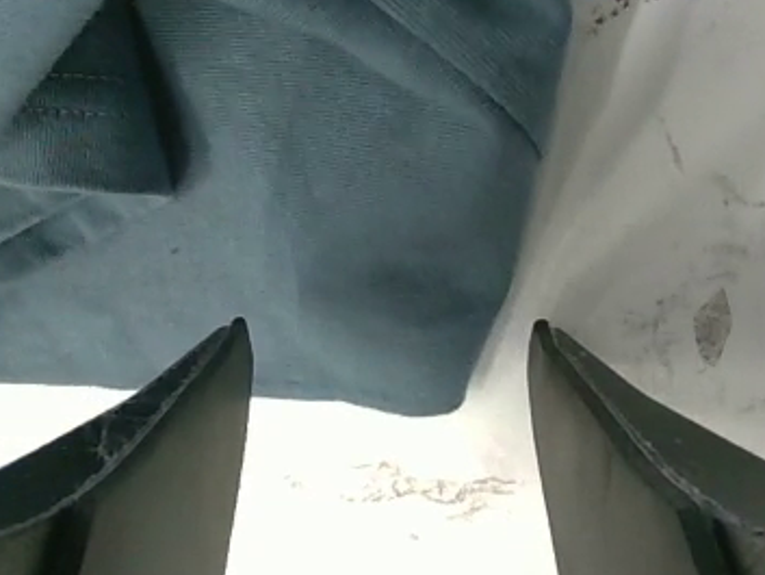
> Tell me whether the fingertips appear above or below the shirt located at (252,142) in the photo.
below
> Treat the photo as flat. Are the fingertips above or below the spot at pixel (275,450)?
above
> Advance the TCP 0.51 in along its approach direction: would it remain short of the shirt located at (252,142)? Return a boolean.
true
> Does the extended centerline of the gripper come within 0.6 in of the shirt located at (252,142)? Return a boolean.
false
